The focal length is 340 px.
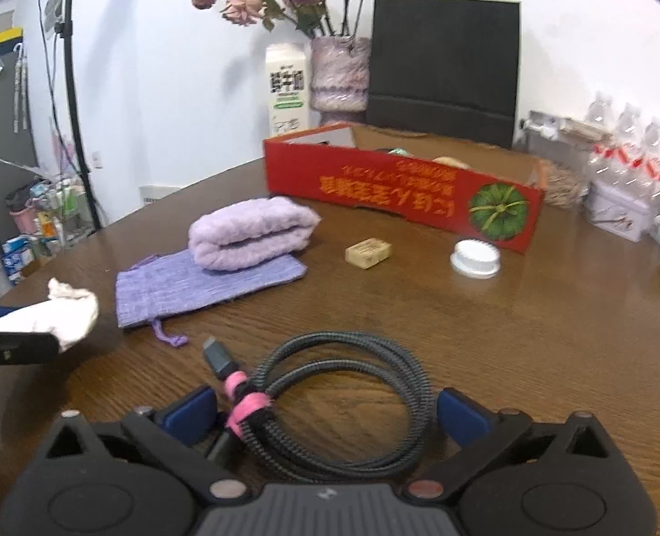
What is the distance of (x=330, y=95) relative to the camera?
1.776 ft

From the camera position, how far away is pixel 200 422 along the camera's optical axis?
0.106 m

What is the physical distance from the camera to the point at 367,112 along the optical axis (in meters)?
0.542

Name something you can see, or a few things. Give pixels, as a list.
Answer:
- coiled black braided cable (346, 406)

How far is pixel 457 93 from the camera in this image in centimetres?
45.3

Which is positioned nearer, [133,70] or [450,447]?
[450,447]

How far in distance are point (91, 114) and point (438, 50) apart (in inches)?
57.47

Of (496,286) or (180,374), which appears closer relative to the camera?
(180,374)

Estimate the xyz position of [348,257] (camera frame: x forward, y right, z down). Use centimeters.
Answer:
(27.1, 1.5, -0.9)

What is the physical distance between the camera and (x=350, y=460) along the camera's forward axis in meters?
0.128

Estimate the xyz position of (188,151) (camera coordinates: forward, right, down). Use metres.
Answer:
(0.945, -0.436, -0.376)

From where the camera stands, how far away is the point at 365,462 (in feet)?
0.357

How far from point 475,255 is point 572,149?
0.329m

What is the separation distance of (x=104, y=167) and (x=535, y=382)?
5.417 feet

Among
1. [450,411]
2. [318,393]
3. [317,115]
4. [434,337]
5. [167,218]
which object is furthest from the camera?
[317,115]

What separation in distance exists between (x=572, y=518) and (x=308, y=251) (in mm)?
268

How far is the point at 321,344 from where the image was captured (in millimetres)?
188

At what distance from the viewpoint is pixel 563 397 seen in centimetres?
14.8
